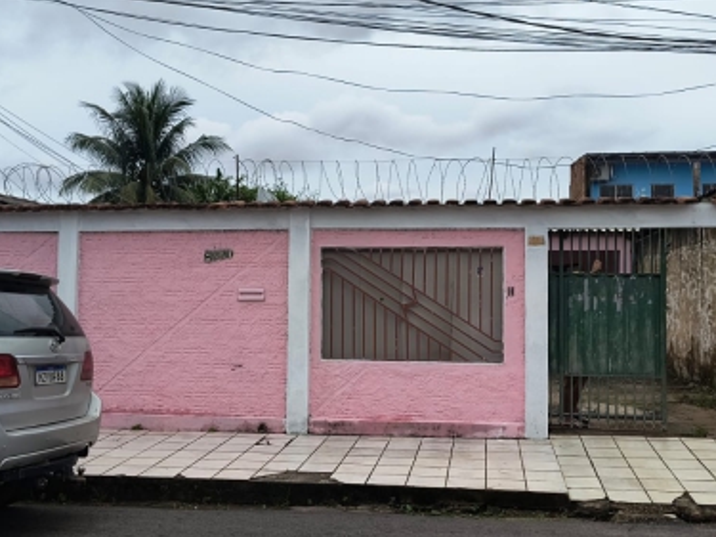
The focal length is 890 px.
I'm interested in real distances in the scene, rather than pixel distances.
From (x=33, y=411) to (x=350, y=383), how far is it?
4.32 metres

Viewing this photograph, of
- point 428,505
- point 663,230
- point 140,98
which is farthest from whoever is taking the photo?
point 140,98

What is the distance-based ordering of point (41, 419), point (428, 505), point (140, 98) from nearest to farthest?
point (41, 419) → point (428, 505) → point (140, 98)

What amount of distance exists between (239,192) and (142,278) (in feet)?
52.2

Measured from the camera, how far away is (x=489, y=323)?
9.25 meters

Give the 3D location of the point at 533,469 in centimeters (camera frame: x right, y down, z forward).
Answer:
(151, 173, 764)

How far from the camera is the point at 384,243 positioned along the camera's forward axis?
9.40 m

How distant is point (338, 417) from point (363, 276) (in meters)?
1.52

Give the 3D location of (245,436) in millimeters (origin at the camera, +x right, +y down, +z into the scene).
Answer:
(-1163, 1737, 9220)

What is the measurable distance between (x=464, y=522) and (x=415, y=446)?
7.33ft

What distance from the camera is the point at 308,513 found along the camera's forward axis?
22.2 feet

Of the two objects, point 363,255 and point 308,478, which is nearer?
point 308,478

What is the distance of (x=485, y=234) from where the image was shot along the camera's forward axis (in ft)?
30.2

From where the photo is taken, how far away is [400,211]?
30.4 ft

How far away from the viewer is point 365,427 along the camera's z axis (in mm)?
9265

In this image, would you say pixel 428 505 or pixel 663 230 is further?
pixel 663 230

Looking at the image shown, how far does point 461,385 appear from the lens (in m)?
9.13

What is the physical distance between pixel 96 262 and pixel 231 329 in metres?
1.72

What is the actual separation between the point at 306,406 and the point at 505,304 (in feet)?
7.65

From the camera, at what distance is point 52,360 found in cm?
567

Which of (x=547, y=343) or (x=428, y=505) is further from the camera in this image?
(x=547, y=343)

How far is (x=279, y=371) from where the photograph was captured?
9.46 meters

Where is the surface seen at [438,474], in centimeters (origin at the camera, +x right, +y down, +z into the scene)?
(67, 171, 737)
